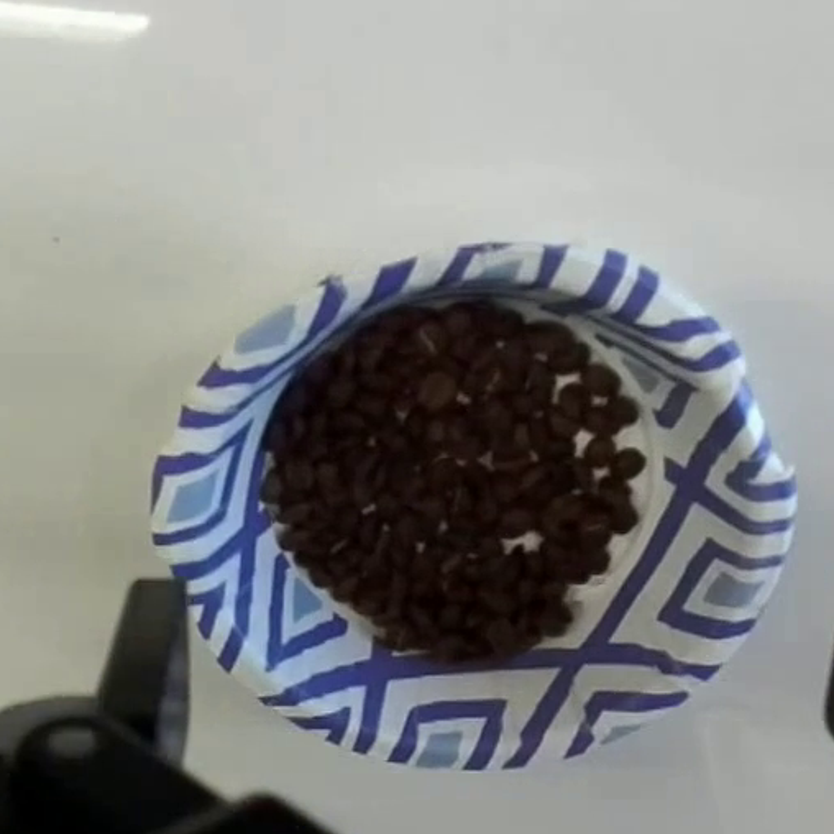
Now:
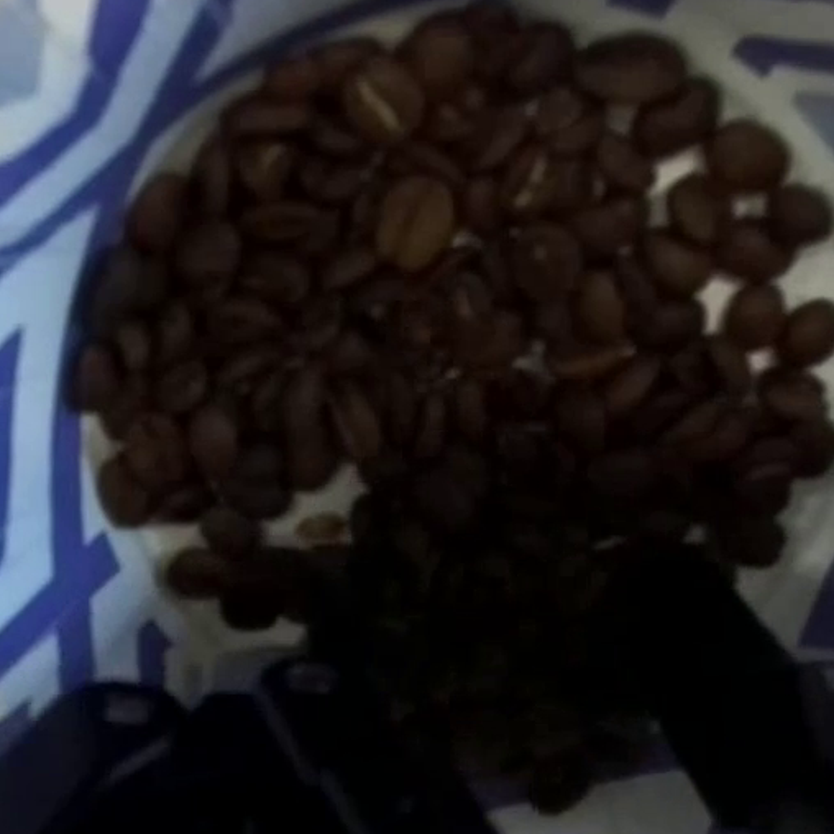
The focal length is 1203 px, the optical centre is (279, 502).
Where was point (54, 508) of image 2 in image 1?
[249, 496]
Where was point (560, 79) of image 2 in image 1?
[515, 335]
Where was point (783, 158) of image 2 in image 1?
[617, 383]
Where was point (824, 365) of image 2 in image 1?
[633, 479]
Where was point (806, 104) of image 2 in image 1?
[626, 363]
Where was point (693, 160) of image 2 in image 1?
[575, 376]
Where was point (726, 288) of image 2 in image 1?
[587, 436]
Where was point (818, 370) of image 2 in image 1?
[629, 481]
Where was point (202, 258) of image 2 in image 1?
[335, 391]
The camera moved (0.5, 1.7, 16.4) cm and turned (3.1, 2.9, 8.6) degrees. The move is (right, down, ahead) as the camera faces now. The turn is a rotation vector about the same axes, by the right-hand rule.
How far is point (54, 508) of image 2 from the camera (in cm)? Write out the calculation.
Match in image 1: (249, 496)
Lens distortion: small
Corrected for the turn = (249, 496) rotated by (-3.1, -2.9, -8.6) degrees = (192, 570)
Disparity in x = 192 - 54 = 138 px
Pixels from centre = 192 - 279 = -87 px
Depth = (focal length * move right - pixels from centre * move ahead) / disparity = (1203 * 0.5 - (-87) * 16.4) / 138 = (601.5 - (-1426.8)) / 138 = 2028.3 / 138 = 14.7 cm
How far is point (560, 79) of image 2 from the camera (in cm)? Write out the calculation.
Match in image 1: (515, 335)
Lens distortion: small
Corrected for the turn = (515, 335) rotated by (-3.1, -2.9, -8.6) degrees = (429, 373)
Disparity in y = 373 - 79 = 294 px
Pixels from centre = 373 - 502 = -129 px
Depth = (focal length * move down - pixels from centre * move ahead) / disparity = (1203 * 1.7 - (-129) * 16.4) / 294 = (2045.1 - (-2115.6)) / 294 = 4160.7 / 294 = 14.2 cm
